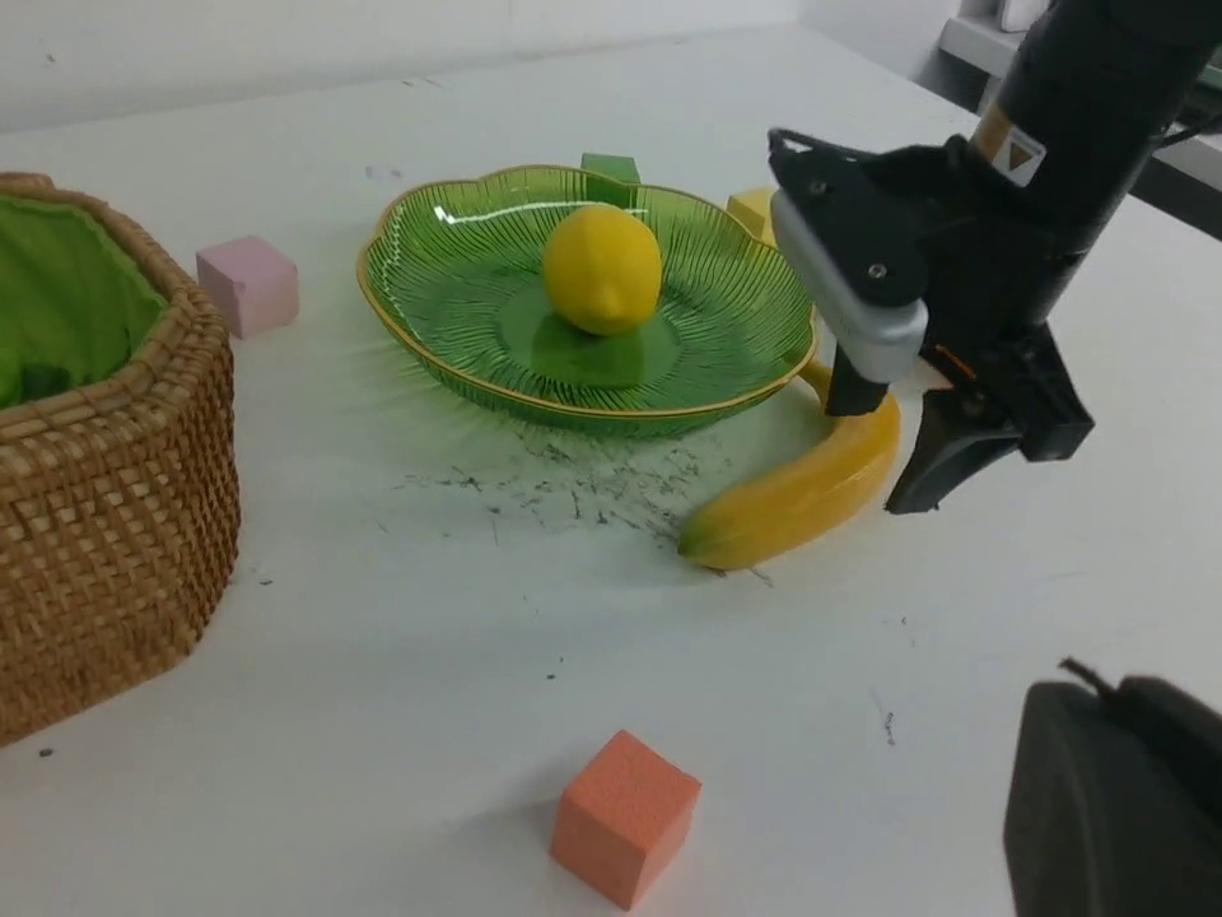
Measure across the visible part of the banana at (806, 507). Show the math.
Real size ≈ 3.7 cm
Opposite edges: (781, 467), (823, 533)
Apparent size = sqrt((823 - 781)^2 + (533 - 467)^2) = 78 px
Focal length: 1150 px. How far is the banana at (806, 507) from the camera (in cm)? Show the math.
Depth = focal length * real size / apparent size = 1150 * 3.7 / 78 = 54.6 cm
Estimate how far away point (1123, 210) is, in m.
0.950
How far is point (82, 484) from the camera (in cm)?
35.3
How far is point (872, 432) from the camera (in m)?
0.550
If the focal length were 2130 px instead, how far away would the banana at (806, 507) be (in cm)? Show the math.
Depth = focal length * real size / apparent size = 2130 * 3.7 / 78 = 101.0 cm
